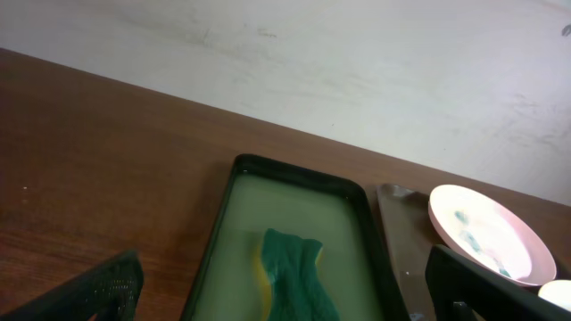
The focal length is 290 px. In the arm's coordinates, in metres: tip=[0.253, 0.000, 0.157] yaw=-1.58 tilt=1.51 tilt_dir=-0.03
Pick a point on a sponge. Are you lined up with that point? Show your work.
Sponge: at (296, 299)
Where the gripper would land, going straight down: below the image
Gap right in the image ≈ 0.052 m
Gap up in the image ≈ 0.090 m
Image right, in the arm's axes = (cos(yaw), sin(yaw)) = (cos(-1.58), sin(-1.58)) = (-0.009, -1.000)
Image up, in the arm's axes = (-sin(yaw), cos(yaw)) = (1.000, -0.009)
Move = gap right × image right + gap up × image up = 0.052 × (-0.009, -1.000) + 0.090 × (1.000, -0.009) = (0.090, -0.053) m
Target = tip + move = (0.253, 0.000) + (0.090, -0.053) = (0.343, -0.053) m
Length of the move = √(0.090² + (-0.053)²) = 0.104 m
Lined up (within 0.02 m)? 0.104 ≥ 0.02, so no
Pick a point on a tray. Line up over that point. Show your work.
Tray: at (294, 200)
Where the gripper would land, going straight down: below the image
Gap right in the image ≈ 0.060 m
Gap up in the image ≈ 0.255 m
Image right, in the arm's axes = (cos(yaw), sin(yaw)) = (cos(-1.58), sin(-1.58)) = (-0.009, -1.000)
Image up, in the arm's axes = (-sin(yaw), cos(yaw)) = (1.000, -0.009)
Move = gap right × image right + gap up × image up = 0.060 × (-0.009, -1.000) + 0.255 × (1.000, -0.009) = (0.254, -0.062) m
Target = tip + move = (0.253, 0.000) + (0.254, -0.062) = (0.507, -0.062) m
Length of the move = √(0.254² + (-0.062)²) = 0.261 m
Lined up before the move (within 0.02 m)? 0.261 ≥ 0.02, so no
